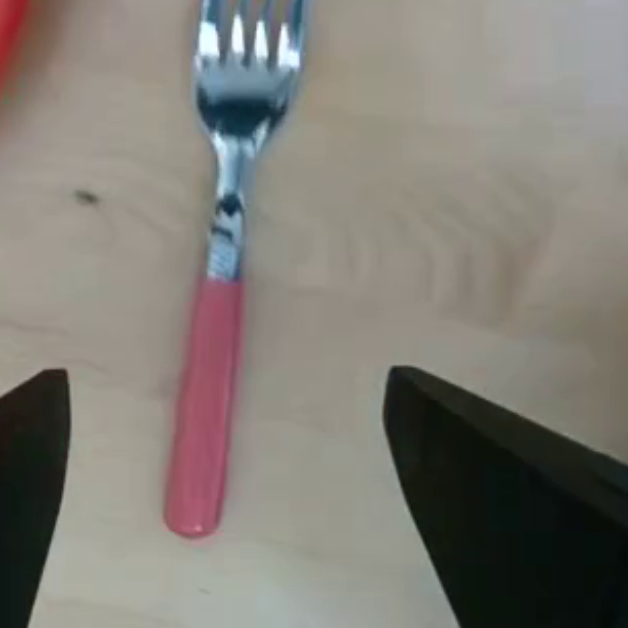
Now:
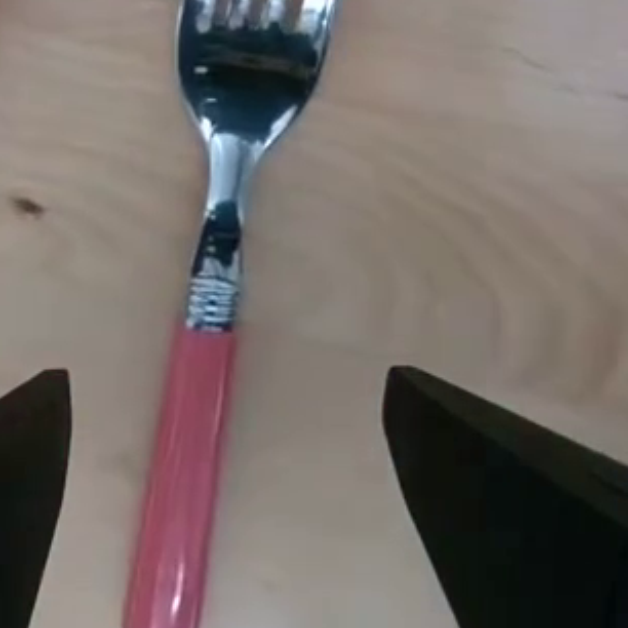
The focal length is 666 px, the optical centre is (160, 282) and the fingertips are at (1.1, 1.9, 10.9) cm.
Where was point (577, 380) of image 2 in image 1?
[491, 309]
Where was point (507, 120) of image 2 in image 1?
[427, 119]
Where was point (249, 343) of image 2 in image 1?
[252, 290]
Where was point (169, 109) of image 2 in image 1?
[189, 124]
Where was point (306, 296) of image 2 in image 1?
[293, 253]
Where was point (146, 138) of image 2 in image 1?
[173, 145]
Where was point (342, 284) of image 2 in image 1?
[317, 244]
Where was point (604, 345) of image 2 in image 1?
[506, 281]
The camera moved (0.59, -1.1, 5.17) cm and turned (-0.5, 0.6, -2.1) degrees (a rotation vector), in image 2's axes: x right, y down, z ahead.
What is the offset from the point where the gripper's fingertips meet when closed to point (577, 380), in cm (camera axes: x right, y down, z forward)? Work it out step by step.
Same point in image 1: (491, 309)
Lens distortion: small
Corrected for the turn = (491, 309) rotated by (0.5, -0.6, 2.1) degrees = (481, 315)
Parallax in x = 481 - 577 = -96 px
Pixels from centre = 481 - 160 = 321 px
Depth = (focal length * move right - pixels from centre * move ahead) / parallax = (666 * 0.59 - 321 * 5.17) / (-96) = (392.94 - 1659.57) / (-96) = -1266.63 / (-96) = 13.2 cm
Right of the camera = (x - centre x) * depth / focal length = (577 - 160) * 13.2 / 666 = 8.3 cm
Down from the camera = (y - centre y) * depth / focal length = (380 - 282) * 13.2 / 666 = 1.9 cm
Offset = (right, down, depth) - fingertips = (8.3, 1.9, 13.2) - (1.1, 1.9, 10.9) = (7.2, 0.0, 2.3) cm
Between the fingers? no
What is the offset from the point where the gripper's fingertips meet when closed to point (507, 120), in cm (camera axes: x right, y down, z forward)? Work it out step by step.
Same point in image 1: (427, 119)
Lens distortion: small
Corrected for the turn = (427, 119) rotated by (0.5, -0.6, 2.1) degrees = (425, 123)
Parallax in x = 425 - 507 = -82 px
Pixels from centre = 425 - 160 = 265 px
Depth = (focal length * move right - pixels from centre * move ahead) / parallax = (666 * 0.59 - 265 * 5.17) / (-82) = (392.94 - 1370.05) / (-82) = -977.11 / (-82) = 11.9 cm
Right of the camera = (x - centre x) * depth / focal length = (507 - 160) * 11.9 / 666 = 6.2 cm
Down from the camera = (y - centre y) * depth / focal length = (120 - 282) * 11.9 / 666 = -2.9 cm
Offset = (right, down, depth) - fingertips = (6.2, -2.9, 11.9) - (1.1, 1.9, 10.9) = (5.1, -4.8, 1.0) cm
Between the fingers? no
